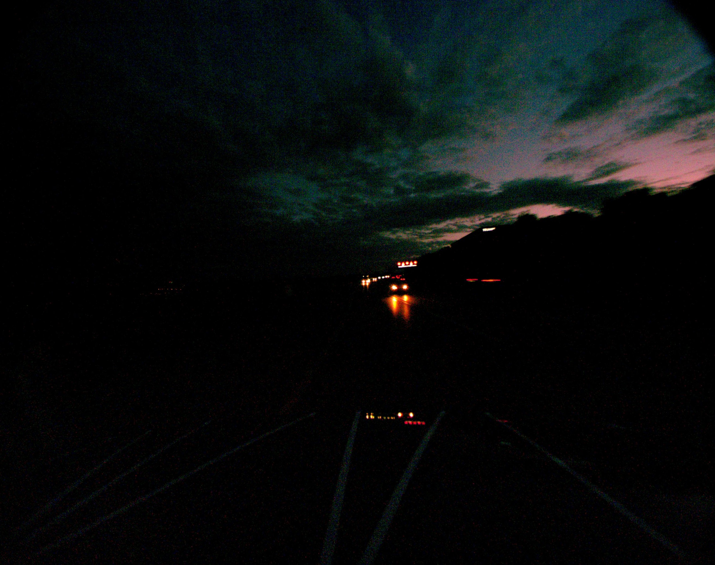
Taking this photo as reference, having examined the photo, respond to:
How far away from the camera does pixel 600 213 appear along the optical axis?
3976 cm

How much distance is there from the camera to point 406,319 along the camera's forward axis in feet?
34.8

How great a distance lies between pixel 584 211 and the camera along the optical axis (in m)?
45.4

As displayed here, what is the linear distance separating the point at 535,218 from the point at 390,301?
54.3 meters

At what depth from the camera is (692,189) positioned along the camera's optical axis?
27650 mm

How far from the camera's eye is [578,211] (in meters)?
46.8

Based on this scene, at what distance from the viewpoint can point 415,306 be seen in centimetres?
1561

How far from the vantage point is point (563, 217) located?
47.9m

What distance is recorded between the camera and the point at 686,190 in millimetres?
31685

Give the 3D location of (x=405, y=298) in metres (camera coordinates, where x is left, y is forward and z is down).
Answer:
(-4.28, 22.90, 1.16)

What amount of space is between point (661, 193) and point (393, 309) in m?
42.5

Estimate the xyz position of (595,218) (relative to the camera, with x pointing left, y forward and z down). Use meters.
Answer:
(-41.94, 44.44, -11.85)

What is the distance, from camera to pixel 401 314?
39.7 feet

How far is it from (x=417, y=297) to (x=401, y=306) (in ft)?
25.5

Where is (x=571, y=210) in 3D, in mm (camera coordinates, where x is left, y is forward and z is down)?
(-40010, 47310, -14007)
